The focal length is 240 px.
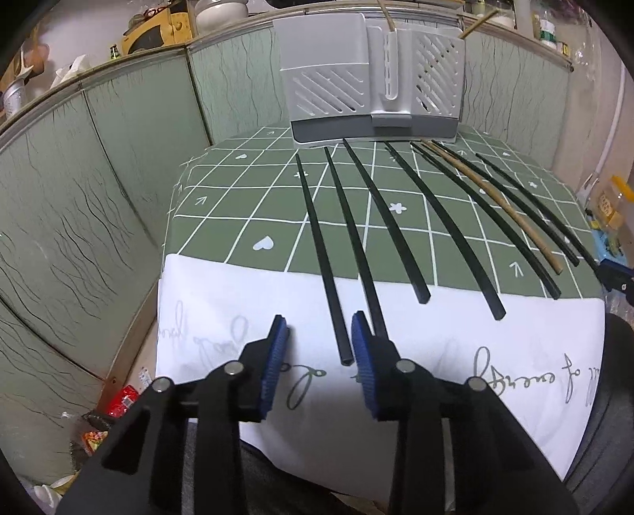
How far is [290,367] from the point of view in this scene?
112 mm

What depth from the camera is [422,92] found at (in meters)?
0.23

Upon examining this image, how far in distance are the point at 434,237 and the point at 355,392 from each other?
120mm

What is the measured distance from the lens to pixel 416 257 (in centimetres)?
15.2

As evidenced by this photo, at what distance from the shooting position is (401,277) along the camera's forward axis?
0.14 metres

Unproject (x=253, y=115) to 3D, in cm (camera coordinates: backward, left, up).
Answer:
(-71.4, 22.3, 51.8)

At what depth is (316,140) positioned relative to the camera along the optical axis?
28.4 centimetres

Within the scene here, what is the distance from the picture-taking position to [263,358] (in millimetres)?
81

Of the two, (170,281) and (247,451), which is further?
(170,281)

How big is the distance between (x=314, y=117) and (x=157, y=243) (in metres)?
0.65

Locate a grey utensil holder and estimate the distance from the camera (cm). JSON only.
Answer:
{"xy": [372, 78], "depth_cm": 22.4}

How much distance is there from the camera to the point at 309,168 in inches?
9.61

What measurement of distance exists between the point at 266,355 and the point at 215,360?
0.05m

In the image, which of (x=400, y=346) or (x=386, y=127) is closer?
(x=400, y=346)

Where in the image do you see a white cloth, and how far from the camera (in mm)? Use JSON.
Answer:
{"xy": [439, 336], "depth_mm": 115}

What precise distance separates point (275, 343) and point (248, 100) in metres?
0.85

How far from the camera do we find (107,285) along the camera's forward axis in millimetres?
473

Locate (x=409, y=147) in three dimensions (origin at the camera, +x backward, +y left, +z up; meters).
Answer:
(-0.269, -0.116, 0.148)

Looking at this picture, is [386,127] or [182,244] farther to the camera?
[386,127]
